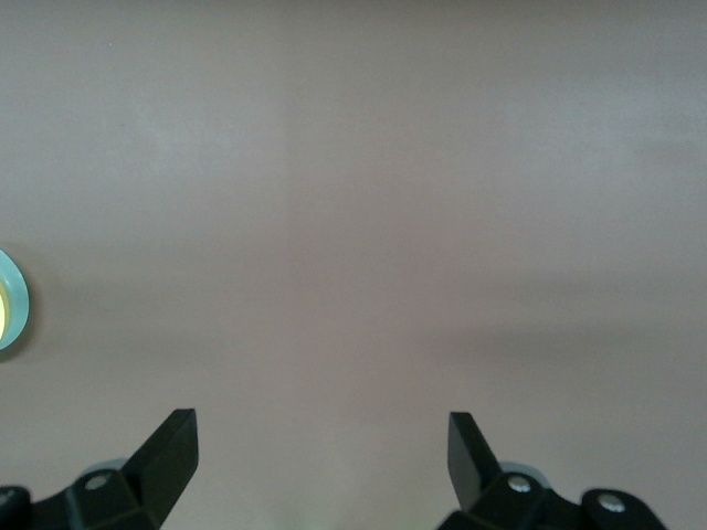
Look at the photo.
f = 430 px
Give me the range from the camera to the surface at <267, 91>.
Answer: ~55.9 cm.
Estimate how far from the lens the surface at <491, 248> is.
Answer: ~59.0 cm.
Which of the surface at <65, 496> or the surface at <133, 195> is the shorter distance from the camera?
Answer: The surface at <65, 496>.
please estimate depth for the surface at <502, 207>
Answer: ~57.9 cm.
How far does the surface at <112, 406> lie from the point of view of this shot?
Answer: ~64.9 cm.
